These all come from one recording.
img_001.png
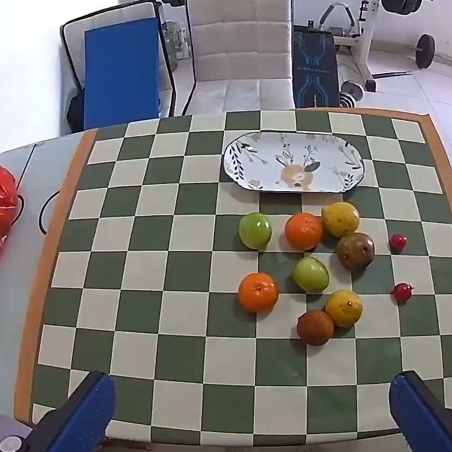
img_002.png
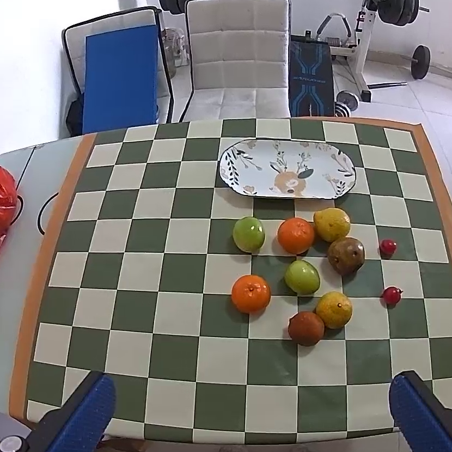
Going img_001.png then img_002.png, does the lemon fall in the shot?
yes

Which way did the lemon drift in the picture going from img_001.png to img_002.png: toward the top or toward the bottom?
toward the bottom

